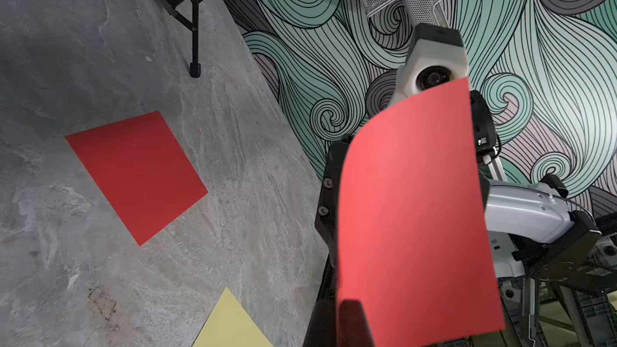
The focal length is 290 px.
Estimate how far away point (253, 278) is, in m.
0.426
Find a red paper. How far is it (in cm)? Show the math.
Position in the image: (131, 155)
Edges: (102, 191), (177, 141)
Apparent size = sqrt((177 - 102)**2 + (191 - 141)**2) = 90 px
Actual size ~ 11.0 cm
Distance = focal length * actual size / apparent size = 290 * 11.0 / 90 = 35.4 cm
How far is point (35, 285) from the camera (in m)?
0.220
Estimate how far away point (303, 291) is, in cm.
52.4
